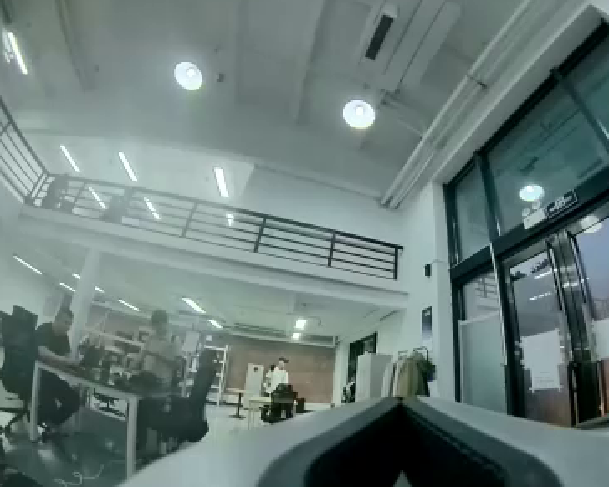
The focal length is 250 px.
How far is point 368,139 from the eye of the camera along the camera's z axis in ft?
16.148

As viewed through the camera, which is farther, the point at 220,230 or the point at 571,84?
the point at 220,230

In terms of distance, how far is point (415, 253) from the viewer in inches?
154.31

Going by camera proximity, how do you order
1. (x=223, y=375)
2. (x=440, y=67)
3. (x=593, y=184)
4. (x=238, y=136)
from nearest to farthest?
1. (x=593, y=184)
2. (x=440, y=67)
3. (x=238, y=136)
4. (x=223, y=375)

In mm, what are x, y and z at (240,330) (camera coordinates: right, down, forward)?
(-2198, 2772, 8268)

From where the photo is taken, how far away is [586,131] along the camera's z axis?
1.351m

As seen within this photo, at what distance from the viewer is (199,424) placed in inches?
75.86

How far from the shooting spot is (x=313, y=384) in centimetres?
778.5

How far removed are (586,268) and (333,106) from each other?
4834mm

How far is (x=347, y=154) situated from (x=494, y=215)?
347.6 cm

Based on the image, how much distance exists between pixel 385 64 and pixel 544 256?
10.739ft

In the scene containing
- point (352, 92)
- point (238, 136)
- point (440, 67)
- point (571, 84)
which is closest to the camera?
point (571, 84)

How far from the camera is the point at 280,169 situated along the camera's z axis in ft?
16.592

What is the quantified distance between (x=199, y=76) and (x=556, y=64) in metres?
4.829

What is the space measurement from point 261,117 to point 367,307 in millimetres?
4434

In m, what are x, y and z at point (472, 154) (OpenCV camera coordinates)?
(2.446, -1.456, 3.177)

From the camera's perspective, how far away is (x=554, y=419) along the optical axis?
105.0 centimetres

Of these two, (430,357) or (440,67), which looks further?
(440,67)

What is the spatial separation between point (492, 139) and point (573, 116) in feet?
4.267

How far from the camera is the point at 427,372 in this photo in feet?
8.293

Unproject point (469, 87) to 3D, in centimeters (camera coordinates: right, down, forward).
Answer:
(200.5, -219.5, 262.4)

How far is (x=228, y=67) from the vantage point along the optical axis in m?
4.492

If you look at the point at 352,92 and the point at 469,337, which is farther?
the point at 352,92
